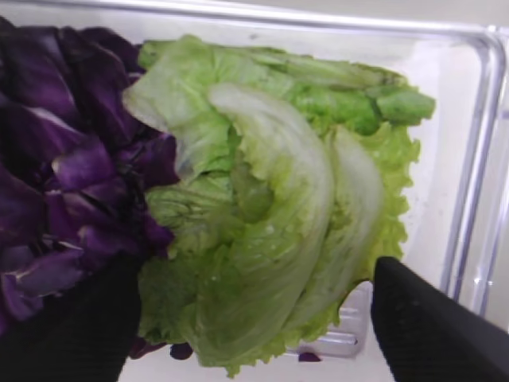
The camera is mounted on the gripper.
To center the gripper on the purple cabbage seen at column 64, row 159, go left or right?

left

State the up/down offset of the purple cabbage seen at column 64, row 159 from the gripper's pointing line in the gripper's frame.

up by 33mm

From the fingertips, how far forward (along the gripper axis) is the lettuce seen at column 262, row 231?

approximately 11mm

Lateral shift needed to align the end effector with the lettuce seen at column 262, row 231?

right by 2mm

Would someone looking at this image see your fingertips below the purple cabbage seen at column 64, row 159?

yes

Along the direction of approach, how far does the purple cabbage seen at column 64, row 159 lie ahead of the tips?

approximately 25mm

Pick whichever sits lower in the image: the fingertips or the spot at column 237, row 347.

the spot at column 237, row 347

